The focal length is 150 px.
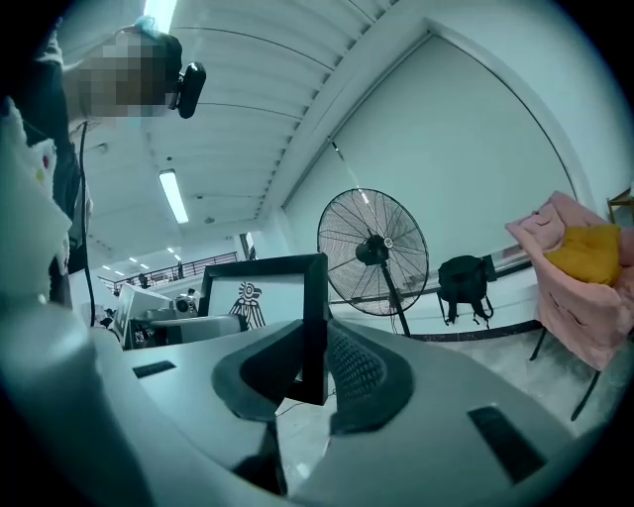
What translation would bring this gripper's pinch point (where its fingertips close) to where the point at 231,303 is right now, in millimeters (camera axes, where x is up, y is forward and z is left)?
(0, 24, 78)

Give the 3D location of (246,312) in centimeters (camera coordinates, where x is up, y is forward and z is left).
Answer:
(-5.8, 12.3, 6.5)

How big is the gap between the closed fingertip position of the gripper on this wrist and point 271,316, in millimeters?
33

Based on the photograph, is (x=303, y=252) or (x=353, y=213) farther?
(x=303, y=252)

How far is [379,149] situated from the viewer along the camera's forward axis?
1.282 metres

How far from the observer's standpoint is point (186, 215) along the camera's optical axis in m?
1.832

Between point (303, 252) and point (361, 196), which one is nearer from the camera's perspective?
point (361, 196)

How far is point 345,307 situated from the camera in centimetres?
212.6

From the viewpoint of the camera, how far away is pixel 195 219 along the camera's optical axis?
252.2 centimetres

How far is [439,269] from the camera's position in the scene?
1057 mm

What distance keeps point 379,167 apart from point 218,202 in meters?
2.747

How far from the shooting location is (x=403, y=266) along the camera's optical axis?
0.844 metres

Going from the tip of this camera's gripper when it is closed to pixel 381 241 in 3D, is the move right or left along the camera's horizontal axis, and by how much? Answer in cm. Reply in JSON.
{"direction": "right", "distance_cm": 38.4}

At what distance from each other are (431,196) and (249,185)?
272.5cm

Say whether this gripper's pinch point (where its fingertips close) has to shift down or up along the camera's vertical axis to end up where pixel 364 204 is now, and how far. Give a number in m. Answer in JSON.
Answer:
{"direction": "up", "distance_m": 0.328}

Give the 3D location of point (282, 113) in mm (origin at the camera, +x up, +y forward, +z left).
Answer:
(1666, 1431, 427)

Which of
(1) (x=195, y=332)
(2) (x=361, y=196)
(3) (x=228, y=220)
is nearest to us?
(1) (x=195, y=332)

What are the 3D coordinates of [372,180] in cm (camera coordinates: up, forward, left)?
(72.6, 144.6, -58.1)

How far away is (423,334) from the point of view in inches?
44.23

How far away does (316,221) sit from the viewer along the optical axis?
2.326 m

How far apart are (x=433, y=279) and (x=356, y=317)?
103.8cm

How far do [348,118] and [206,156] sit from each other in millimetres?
1846

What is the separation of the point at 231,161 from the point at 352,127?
5.549 ft

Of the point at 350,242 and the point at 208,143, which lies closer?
the point at 350,242

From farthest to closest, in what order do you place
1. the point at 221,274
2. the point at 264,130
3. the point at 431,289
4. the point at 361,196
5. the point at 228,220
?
the point at 228,220 → the point at 264,130 → the point at 431,289 → the point at 361,196 → the point at 221,274

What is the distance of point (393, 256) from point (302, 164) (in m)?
1.960

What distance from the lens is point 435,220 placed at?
1.075 metres
